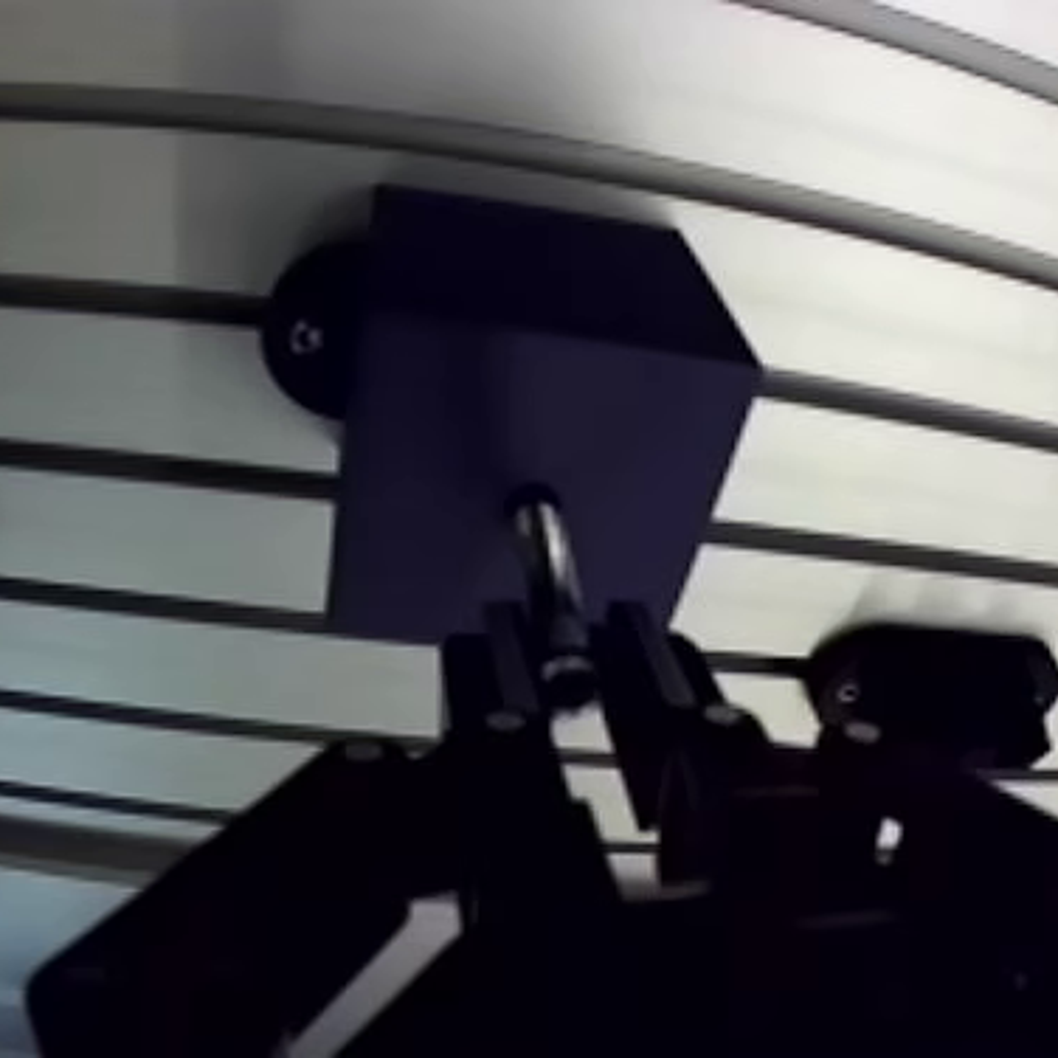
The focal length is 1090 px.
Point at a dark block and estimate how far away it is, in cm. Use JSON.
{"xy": [555, 361], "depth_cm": 19.1}
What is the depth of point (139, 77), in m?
0.223
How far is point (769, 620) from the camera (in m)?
0.322
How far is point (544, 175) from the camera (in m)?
0.238
